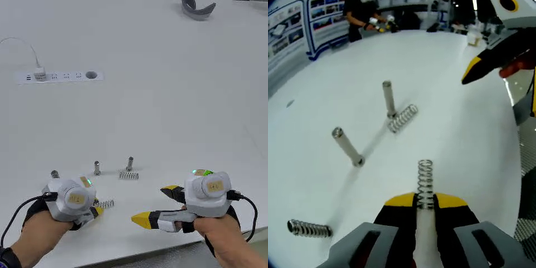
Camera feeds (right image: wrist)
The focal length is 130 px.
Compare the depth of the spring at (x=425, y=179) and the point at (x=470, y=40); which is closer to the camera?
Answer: the spring at (x=425, y=179)
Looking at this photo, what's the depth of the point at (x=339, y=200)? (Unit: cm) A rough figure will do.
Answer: about 12 cm
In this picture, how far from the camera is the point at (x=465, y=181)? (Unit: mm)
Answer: about 122 mm
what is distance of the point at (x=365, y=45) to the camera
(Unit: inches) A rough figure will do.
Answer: about 26 in
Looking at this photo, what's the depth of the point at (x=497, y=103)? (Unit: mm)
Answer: about 199 mm
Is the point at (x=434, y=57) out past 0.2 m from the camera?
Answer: yes
